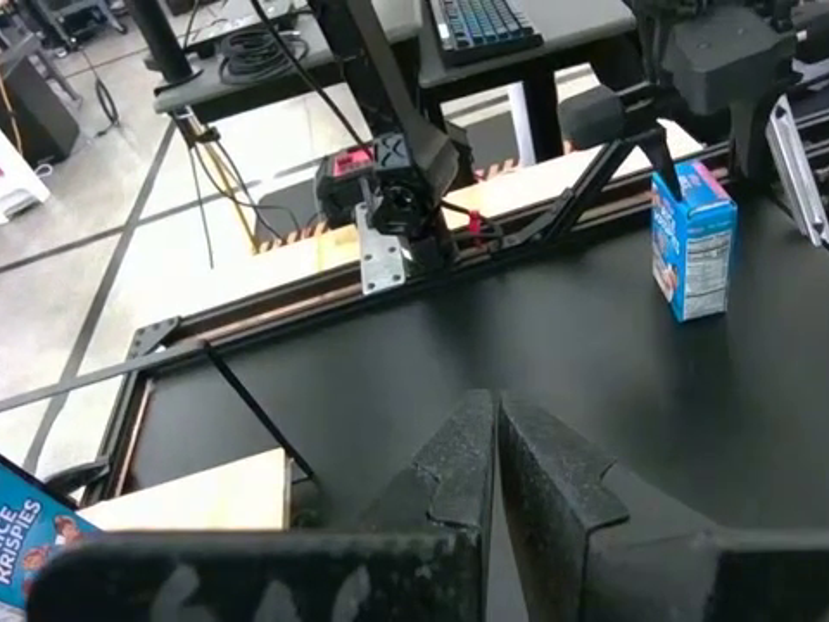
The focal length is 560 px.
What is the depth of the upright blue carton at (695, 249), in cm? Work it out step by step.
Real size ≈ 13.6 cm
Edge pixels: (695, 161), (695, 318)
Size in the image = 318 - 161 = 157 px
Distance from the camera = focal length × real size / size in the image = 560 × 13.6 / 157 = 48.5 cm
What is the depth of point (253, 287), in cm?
69.8
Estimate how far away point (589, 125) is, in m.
0.387
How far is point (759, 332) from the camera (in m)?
0.478
